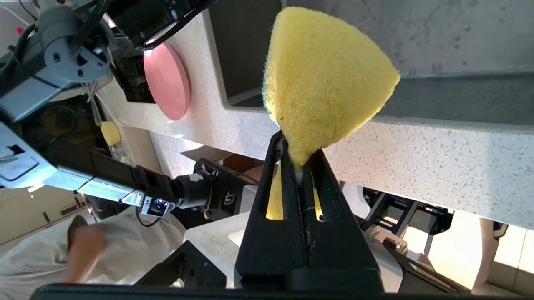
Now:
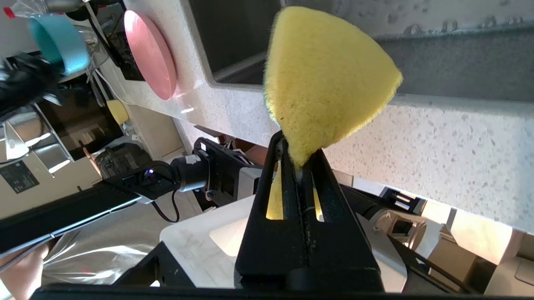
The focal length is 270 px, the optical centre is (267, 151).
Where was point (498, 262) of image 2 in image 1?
[471, 287]
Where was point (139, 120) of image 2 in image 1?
[131, 142]
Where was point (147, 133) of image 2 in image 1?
[138, 156]
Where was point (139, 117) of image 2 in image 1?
[131, 139]
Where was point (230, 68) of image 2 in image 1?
[246, 94]
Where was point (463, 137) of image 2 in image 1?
[448, 148]
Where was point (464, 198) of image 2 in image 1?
[449, 197]
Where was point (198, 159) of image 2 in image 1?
[201, 177]
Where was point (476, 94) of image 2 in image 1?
[455, 118]
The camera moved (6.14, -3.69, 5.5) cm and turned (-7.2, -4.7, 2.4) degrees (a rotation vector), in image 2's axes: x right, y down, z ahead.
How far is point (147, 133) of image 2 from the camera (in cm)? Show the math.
In image 1: (138, 156)
Lens distortion: small
Without the rotation = (138, 156) rotated by (7.2, 4.7, -2.4) degrees = (163, 127)
Shift in x = 163 − 147 = 16 px
Pixels from centre = 163 − 267 = -104 px
Depth = (focal length × move right − pixels from centre × move ahead) ÷ shift = (270 × 6.14 − (-104) × 5.5) ÷ 16 = (1657.8 − (-572)) ÷ 16 = 2229.8 ÷ 16 = 139.4 cm
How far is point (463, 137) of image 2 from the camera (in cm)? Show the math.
In image 1: (448, 148)
Lens distortion: small
Without the rotation = (448, 148) rotated by (7.2, 4.7, -2.4) degrees = (483, 104)
Shift in y = 104 − 137 = -33 px
Pixels from centre = 104 − 151 = -47 px
Depth = (focal length × move down − pixels from centre × move ahead) ÷ shift = (270 × (-3.69) − (-47) × 5.5) ÷ (-33) = (-996.3 − (-258.5)) ÷ (-33) = -737.8 ÷ (-33) = 22.4 cm
